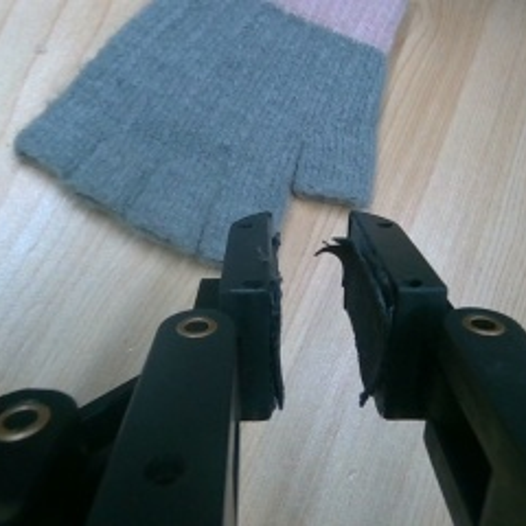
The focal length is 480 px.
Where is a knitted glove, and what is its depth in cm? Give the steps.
Location: (215, 115)
Opposite edges: (25, 130), (373, 130)
Span in the image = 373 - 25 = 348 px
True span ≈ 12.7 cm
Depth = focal length * true span / span in the image = 480 * 12.7 / 348 = 17.5 cm
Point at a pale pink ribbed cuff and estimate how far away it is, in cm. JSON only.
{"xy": [369, 27], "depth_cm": 20.8}
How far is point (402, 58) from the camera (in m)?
0.21
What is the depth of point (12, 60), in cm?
16.8
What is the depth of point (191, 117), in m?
0.17
